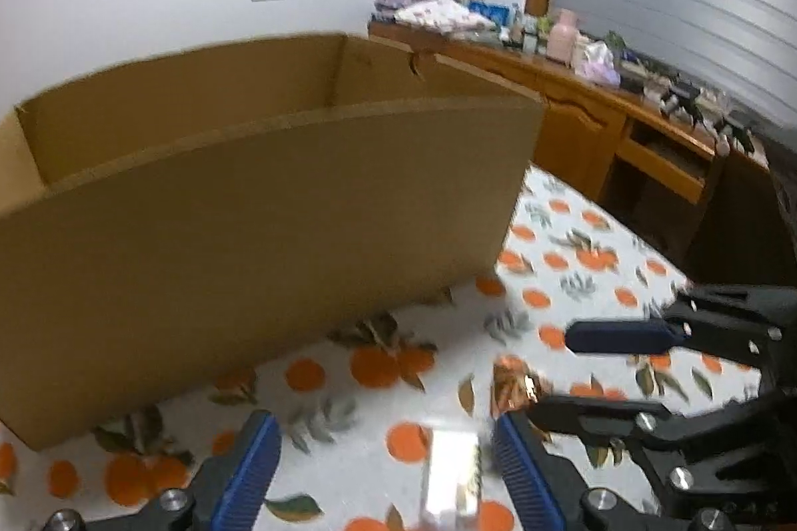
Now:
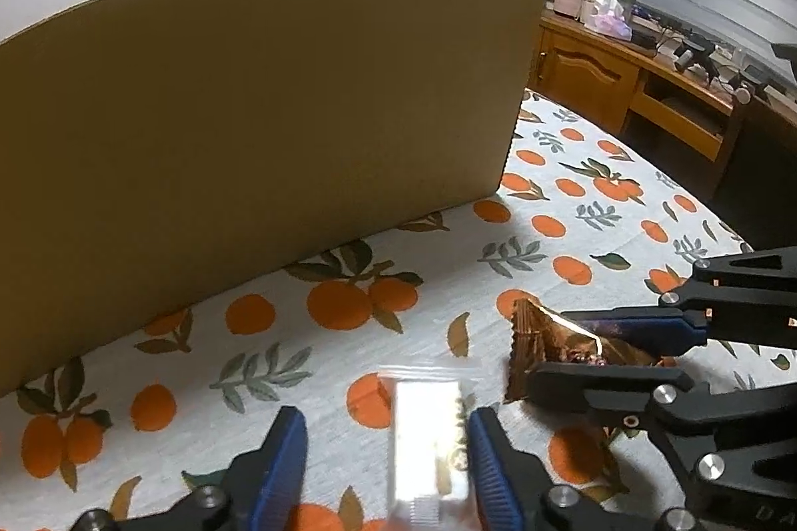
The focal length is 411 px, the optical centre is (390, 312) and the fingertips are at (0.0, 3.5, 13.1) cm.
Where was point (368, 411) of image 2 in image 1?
[403, 450]
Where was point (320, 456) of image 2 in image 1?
[369, 483]
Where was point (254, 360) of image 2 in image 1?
[313, 412]
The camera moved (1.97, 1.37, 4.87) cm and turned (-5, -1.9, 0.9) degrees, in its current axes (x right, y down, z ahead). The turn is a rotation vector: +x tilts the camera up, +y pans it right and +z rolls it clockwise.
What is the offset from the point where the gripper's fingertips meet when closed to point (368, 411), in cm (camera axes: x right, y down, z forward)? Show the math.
In image 1: (403, 450)
Lens distortion: small
Without the rotation = (403, 450) rotated by (5, 1.9, -0.9) degrees = (418, 411)
Disparity in x = 418 − 368 = 50 px
Pixels from centre = 418 − 390 = 28 px
Depth = (focal length × move right − pixels from centre × move ahead) / disparity = (411 × 1.97 − 28 × 4.87) / 50 = (809.67 − 136.36) / 50 = 673.31 / 50 = 13.5 cm
Right of the camera = (x − centre x) × depth / focal length = (368 − 390) × 13.5 / 411 = -0.7 cm
Down from the camera = (y − centre y) × depth / focal length = (411 − 312) × 13.5 / 411 = 3.3 cm
Offset = (right, down, depth) − fingertips = (-0.7, 3.3, 13.5) − (0.0, 3.5, 13.1) = (-0.7, -0.2, 0.4) cm
Between the fingers? yes
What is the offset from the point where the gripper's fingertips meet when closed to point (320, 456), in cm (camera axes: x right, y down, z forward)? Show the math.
In image 1: (369, 483)
Lens distortion: small
Without the rotation = (369, 483) rotated by (5, 1.9, -0.9) degrees = (385, 442)
Disparity in x = 385 − 320 = 65 px
Pixels from centre = 385 − 390 = -5 px
Depth = (focal length × move right − pixels from centre × move ahead) / disparity = (411 × 1.97 − (-5) × 4.87) / 65 = (809.67 − (-24.35)) / 65 = 834.02 / 65 = 12.8 cm
Right of the camera ≈ -2.3 cm
Down from the camera ≈ 4.8 cm
Offset = (right, down, depth) − fingertips = (-2.3, 4.8, 12.8) − (0.0, 3.5, 13.1) = (-2.3, 1.3, -0.3) cm
Between the fingers? maybe
